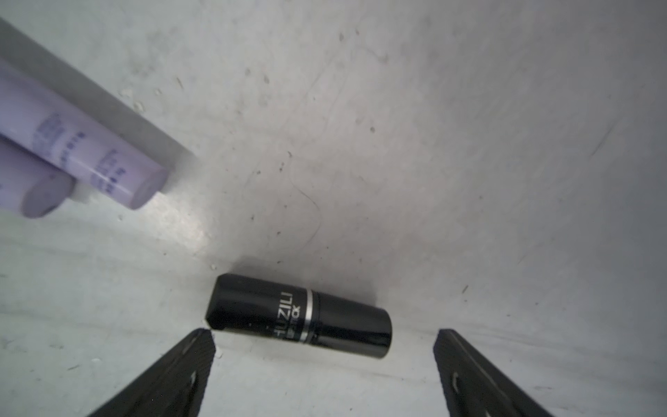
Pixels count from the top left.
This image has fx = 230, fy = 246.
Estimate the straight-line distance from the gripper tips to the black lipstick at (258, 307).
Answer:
3.1 centimeters.
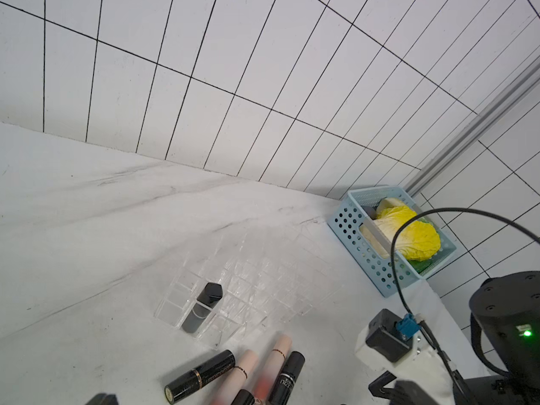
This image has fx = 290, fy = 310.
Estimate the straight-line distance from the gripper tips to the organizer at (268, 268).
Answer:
36.8 centimeters.
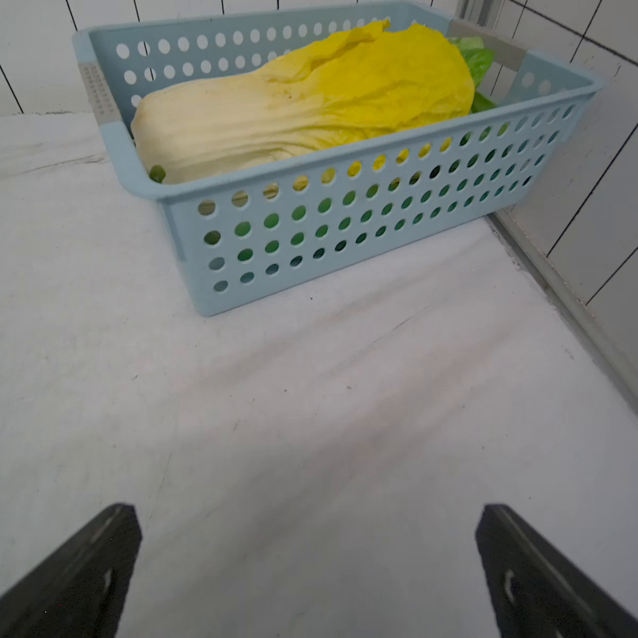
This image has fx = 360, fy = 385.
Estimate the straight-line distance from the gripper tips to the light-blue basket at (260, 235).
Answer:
12.7 centimeters.
